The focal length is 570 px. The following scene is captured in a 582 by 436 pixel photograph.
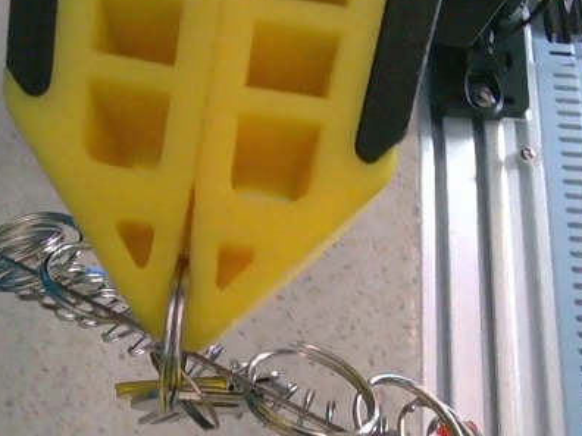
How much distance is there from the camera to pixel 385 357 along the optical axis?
1.184ft

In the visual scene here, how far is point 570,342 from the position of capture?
373 mm

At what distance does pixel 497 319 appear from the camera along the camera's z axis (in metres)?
0.376

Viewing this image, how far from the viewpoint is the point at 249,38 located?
0.071 meters

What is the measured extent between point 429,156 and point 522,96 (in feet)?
0.272

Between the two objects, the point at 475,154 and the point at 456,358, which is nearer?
the point at 456,358

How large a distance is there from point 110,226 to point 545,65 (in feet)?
1.486

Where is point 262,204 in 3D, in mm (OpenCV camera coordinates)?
(-4, -2, 74)

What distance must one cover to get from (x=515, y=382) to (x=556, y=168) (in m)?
0.158

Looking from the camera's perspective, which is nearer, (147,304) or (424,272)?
(147,304)

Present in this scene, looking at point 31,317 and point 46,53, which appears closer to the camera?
point 46,53

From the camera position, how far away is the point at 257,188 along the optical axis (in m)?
0.089

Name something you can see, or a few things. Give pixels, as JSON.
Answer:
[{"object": "keyring", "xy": [172, 344]}]

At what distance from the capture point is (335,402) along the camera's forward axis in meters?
0.346

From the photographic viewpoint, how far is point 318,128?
7.4 centimetres

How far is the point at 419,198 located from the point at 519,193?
0.231 ft

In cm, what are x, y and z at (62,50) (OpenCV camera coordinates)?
(-2.8, -2.1, 7.0)

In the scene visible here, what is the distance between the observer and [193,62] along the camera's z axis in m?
0.071
